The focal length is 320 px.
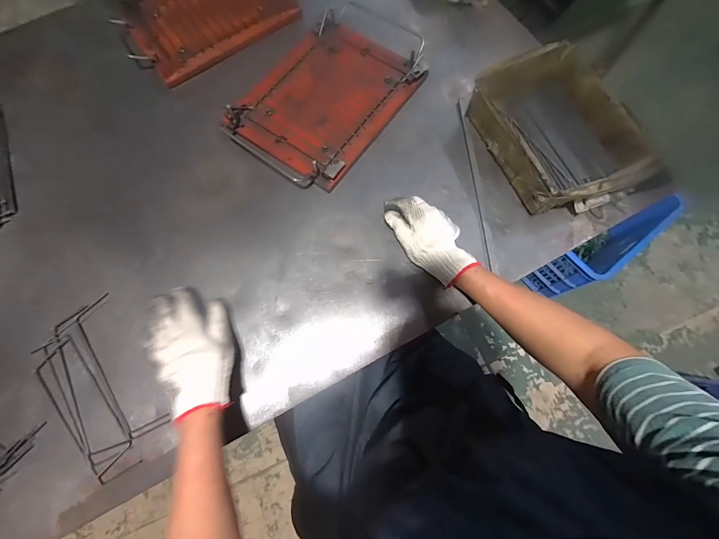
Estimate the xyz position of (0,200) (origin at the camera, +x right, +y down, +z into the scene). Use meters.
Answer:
(-0.606, -0.117, 0.544)

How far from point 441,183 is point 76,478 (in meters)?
0.675

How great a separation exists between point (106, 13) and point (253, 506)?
1.316 meters

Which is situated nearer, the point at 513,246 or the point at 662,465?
the point at 662,465

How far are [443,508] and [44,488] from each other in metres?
0.521

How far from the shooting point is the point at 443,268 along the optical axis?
0.452 m

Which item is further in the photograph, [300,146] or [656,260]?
[656,260]

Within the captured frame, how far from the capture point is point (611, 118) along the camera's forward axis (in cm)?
49.5

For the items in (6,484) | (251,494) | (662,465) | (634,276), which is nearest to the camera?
(662,465)

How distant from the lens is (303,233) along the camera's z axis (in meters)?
0.517

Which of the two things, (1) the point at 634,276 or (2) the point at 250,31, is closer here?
(2) the point at 250,31

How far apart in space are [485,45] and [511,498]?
0.703 m

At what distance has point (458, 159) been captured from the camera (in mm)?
547

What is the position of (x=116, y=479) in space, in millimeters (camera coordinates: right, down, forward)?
(-327, 282, 433)

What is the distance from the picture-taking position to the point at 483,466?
0.284 metres

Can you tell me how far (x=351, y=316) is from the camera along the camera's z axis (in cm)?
49.0

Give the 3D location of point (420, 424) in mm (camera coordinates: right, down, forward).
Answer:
(82, 208, 433)

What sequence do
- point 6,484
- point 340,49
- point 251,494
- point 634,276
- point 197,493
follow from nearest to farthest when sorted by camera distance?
point 197,493
point 6,484
point 340,49
point 251,494
point 634,276

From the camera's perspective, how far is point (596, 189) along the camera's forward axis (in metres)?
0.446

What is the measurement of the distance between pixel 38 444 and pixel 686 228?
73.20 inches

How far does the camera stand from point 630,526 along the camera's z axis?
0.676ft

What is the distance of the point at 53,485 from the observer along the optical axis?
0.428 m

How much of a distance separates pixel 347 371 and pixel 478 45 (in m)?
0.633
